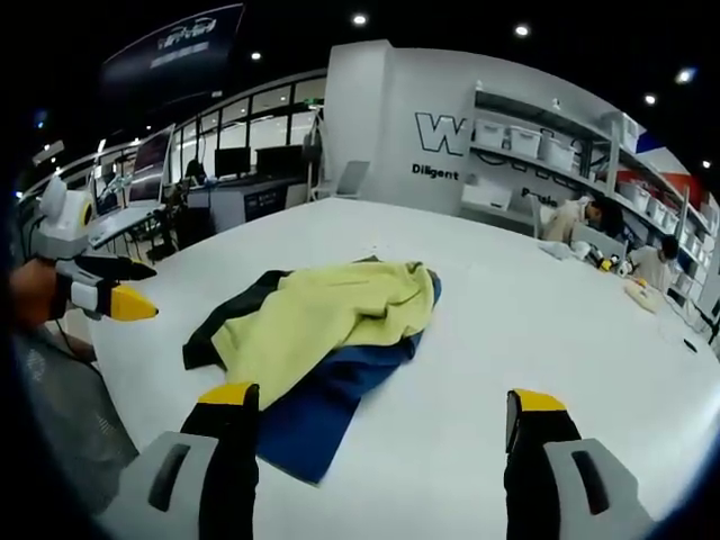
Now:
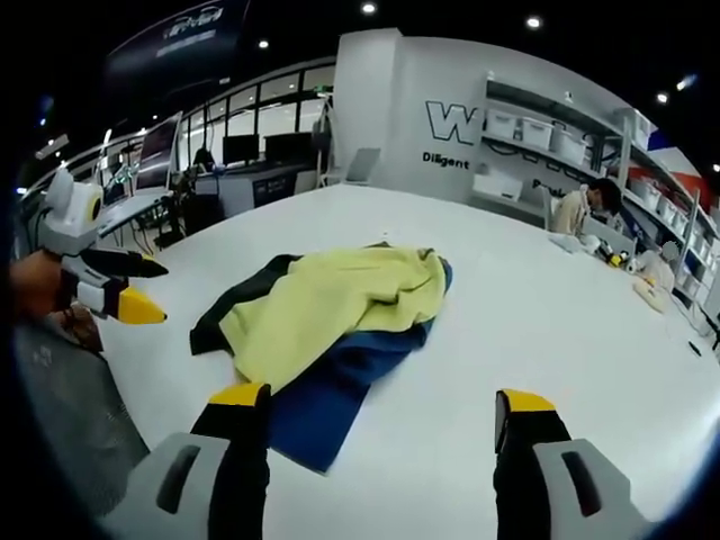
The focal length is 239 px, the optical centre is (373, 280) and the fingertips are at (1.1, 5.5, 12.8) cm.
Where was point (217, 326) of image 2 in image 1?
[209, 341]
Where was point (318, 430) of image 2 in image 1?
[309, 443]
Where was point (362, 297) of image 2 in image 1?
[351, 312]
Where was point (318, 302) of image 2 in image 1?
[308, 317]
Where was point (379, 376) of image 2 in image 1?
[369, 389]
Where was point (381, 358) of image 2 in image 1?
[371, 372]
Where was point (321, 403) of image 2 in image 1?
[311, 417]
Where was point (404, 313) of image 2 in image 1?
[392, 327]
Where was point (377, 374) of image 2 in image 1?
[367, 387]
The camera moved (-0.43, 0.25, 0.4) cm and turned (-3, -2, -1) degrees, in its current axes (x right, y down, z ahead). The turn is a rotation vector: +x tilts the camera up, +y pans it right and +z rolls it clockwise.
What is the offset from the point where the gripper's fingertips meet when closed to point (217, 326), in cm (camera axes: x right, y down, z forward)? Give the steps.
In image 1: (209, 341)
Lens distortion: too large to triangulate
Depth by eye ≈ 22.9 cm
Right of the camera ≈ -18.0 cm
Down from the camera ≈ 5.3 cm
Offset = (right, down, depth) - fingertips = (-18.0, 5.3, 22.9) - (1.1, 5.5, 12.8) = (-19.1, -0.2, 10.1) cm
Between the fingers? no
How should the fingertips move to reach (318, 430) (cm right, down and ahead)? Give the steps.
In image 1: (309, 443)
Lens distortion: too large to triangulate
Depth by eye ≈ 17.0 cm
Right of the camera ≈ -4.7 cm
Down from the camera ≈ 12.7 cm
Offset = (right, down, depth) - fingertips = (-4.7, 12.7, 17.0) - (1.1, 5.5, 12.8) = (-5.8, 7.2, 4.2) cm
Between the fingers? no
